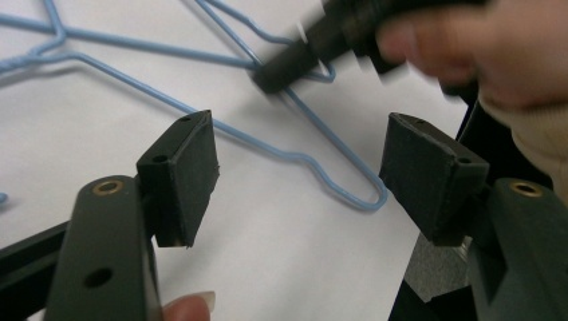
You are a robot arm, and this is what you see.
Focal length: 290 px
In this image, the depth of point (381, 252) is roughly 19.9 centimetres.
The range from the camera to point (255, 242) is 15.7 centimetres.
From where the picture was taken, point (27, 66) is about 14.0 centimetres away.
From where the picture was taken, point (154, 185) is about 7.7 centimetres away.
